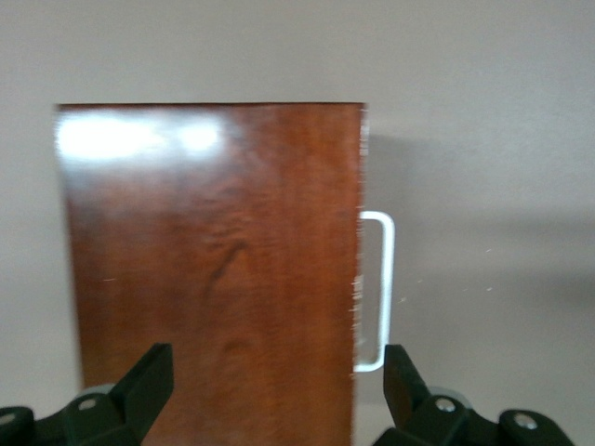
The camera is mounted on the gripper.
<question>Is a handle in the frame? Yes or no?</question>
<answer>Yes</answer>
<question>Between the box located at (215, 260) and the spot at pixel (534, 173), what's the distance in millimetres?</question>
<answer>Approximately 436 millimetres</answer>
